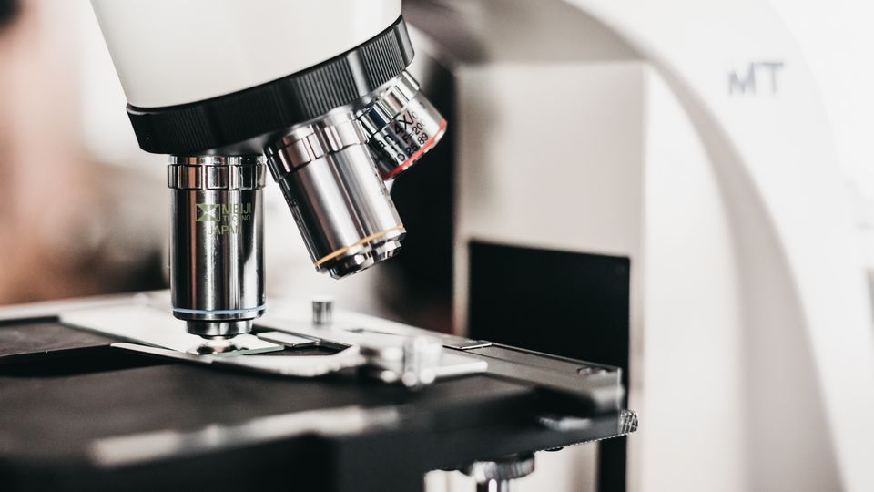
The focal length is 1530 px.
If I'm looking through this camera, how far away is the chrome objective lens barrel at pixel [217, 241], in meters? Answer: 0.389
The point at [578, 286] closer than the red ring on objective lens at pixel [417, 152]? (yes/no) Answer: no
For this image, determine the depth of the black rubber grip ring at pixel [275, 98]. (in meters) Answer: 0.360
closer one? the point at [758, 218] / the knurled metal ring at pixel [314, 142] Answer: knurled metal ring at pixel [314, 142]
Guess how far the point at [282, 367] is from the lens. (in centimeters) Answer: 37.6
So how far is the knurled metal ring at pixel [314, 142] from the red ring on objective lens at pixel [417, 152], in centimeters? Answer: 5.0
